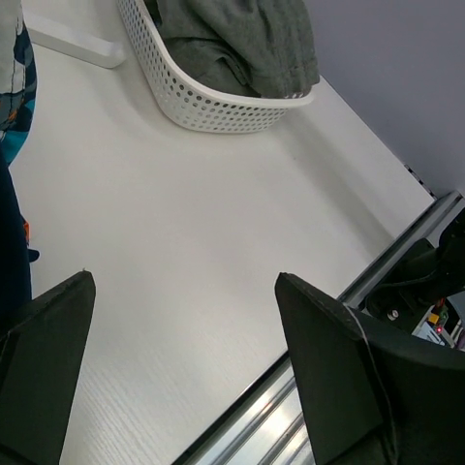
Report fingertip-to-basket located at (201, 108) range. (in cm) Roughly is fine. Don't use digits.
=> thirty-five centimetres
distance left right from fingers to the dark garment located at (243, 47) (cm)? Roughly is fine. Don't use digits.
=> right six centimetres
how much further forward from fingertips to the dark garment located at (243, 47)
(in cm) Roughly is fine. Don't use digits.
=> thirty-six centimetres
